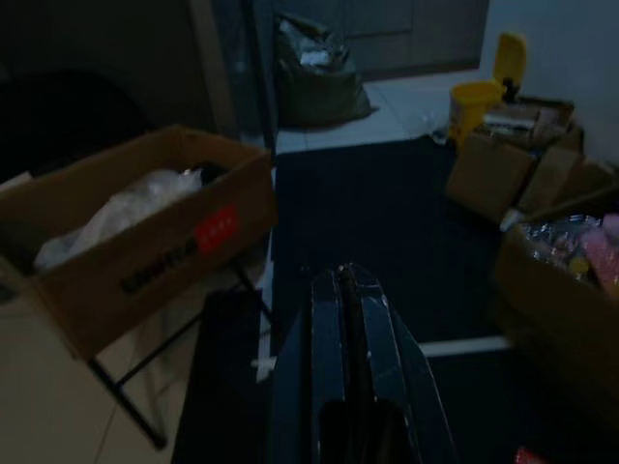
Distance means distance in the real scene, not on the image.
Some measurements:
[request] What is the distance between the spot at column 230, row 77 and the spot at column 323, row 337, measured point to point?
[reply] roughly 1.064 m
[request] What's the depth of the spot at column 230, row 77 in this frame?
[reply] roughly 1.027 m
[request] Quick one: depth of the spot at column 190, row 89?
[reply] roughly 0.972 m
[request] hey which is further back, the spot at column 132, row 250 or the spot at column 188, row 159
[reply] the spot at column 188, row 159
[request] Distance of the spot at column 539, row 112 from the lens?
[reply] roughly 1.218 m
